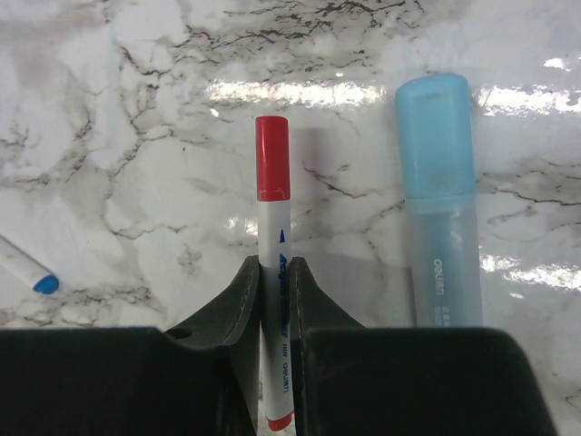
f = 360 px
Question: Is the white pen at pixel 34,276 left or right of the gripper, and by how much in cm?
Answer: 16 centimetres to the left.

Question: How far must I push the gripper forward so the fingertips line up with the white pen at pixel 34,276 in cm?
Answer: 4 centimetres.

